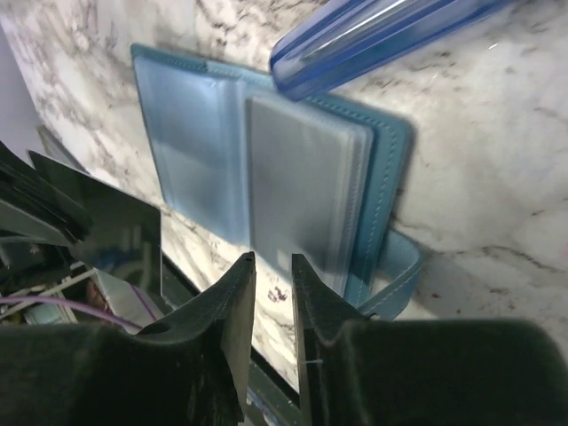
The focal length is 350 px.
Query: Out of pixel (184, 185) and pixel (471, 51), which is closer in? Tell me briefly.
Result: Pretty sure it's pixel (471, 51).
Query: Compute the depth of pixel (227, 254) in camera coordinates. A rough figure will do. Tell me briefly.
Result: Estimated at 0.25 m.
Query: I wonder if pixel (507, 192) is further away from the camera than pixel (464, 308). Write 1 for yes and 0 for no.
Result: 0
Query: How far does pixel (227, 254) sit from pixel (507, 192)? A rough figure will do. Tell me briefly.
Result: roughly 0.19 m
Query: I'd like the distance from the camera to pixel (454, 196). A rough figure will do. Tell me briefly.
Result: About 0.11 m.
